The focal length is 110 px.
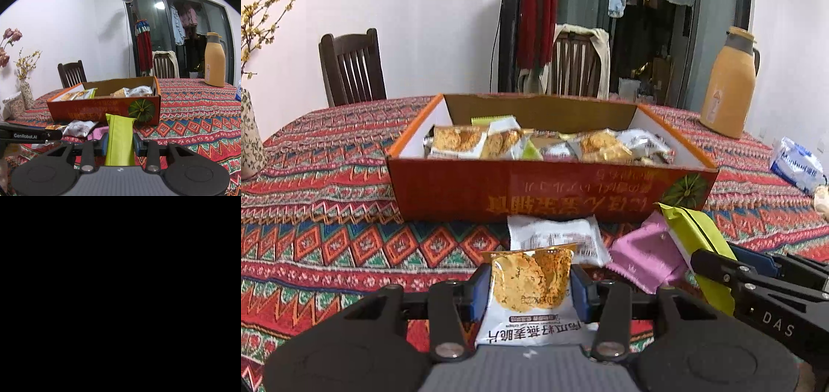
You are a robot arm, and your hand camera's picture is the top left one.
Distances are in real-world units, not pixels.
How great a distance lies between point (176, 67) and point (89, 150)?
1677 millimetres

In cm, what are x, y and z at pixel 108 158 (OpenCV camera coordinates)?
(-1.2, 4.9, 10.3)

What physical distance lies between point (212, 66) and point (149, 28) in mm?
1202

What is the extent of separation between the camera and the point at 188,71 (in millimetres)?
2952

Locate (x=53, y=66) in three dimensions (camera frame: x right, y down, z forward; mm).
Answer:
(-604, -383, 820)

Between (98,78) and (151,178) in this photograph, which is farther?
(98,78)

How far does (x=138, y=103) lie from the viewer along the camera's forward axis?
0.220m

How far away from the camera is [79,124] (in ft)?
0.773

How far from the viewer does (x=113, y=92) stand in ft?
1.517

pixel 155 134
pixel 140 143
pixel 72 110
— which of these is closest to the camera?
pixel 140 143

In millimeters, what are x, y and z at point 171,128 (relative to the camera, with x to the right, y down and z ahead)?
(107, 41, 219)

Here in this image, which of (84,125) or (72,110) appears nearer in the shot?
(84,125)

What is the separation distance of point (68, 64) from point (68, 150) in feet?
3.779

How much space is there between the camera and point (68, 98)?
1.053ft

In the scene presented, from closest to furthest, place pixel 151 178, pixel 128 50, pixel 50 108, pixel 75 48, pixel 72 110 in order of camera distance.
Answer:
pixel 151 178 → pixel 72 110 → pixel 50 108 → pixel 75 48 → pixel 128 50

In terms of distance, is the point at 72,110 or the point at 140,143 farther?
the point at 72,110

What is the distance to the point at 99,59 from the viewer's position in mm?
1778

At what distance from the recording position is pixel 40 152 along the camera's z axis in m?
0.187

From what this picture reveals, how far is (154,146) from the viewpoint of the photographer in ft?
0.282

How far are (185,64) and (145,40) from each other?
7.214ft

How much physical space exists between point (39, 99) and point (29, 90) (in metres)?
0.174

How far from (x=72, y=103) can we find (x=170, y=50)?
6.632ft

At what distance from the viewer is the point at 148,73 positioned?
148.6cm
